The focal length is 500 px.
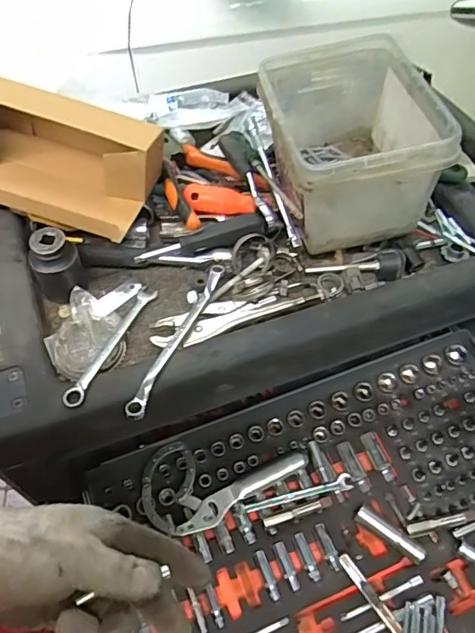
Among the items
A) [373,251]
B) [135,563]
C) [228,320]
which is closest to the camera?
[135,563]

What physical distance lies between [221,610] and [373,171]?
46.0cm

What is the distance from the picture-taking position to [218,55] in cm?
111.9

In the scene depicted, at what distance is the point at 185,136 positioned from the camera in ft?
2.110

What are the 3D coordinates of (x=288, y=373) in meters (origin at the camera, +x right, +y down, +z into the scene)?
(0.055, 0.061, 0.541)

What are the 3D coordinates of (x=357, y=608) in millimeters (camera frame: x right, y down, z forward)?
(124, 301, 511)

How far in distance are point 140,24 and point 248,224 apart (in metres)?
0.770

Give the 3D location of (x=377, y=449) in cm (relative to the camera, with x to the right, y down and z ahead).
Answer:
(16.7, 15.9, 59.6)

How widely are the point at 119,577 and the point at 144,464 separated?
0.798ft

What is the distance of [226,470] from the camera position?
1.900ft

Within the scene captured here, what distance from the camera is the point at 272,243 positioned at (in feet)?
1.890

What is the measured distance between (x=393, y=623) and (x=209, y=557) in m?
0.197

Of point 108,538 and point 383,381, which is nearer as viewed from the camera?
point 108,538

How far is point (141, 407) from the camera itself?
17.61 inches

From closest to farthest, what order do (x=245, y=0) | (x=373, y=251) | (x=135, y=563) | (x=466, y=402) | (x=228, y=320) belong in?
1. (x=135, y=563)
2. (x=228, y=320)
3. (x=373, y=251)
4. (x=466, y=402)
5. (x=245, y=0)

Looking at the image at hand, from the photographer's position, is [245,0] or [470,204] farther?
[245,0]

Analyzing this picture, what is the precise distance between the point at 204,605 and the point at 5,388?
0.302 metres

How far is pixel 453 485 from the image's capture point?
56.8 centimetres

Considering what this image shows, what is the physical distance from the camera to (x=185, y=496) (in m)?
0.558

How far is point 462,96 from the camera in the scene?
1108 millimetres

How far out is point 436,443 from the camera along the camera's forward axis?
0.595 metres

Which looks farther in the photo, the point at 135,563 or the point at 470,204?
the point at 470,204

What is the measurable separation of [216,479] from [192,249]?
0.265 m
